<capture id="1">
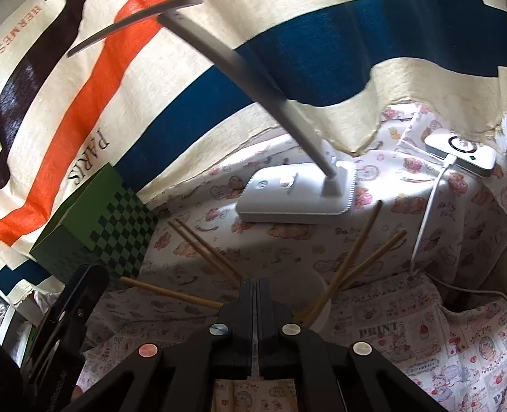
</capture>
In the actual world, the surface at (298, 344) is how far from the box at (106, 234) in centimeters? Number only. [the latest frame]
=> 27.3
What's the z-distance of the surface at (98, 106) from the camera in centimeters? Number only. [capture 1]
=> 26.3
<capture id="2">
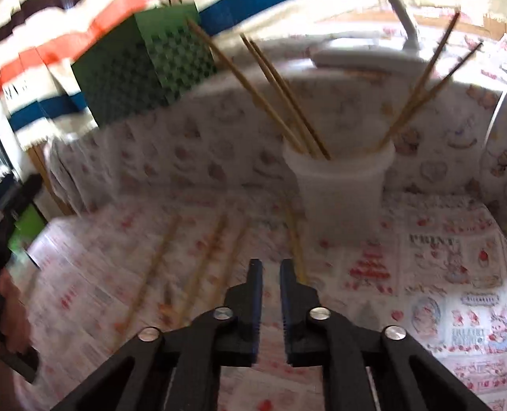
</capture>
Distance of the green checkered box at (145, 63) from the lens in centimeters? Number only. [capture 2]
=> 22.5
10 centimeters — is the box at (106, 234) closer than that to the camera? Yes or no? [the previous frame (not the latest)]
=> no
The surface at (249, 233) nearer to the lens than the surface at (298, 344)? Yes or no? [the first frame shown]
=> no
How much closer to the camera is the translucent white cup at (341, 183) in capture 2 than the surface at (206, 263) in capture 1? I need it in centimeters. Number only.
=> 8.5
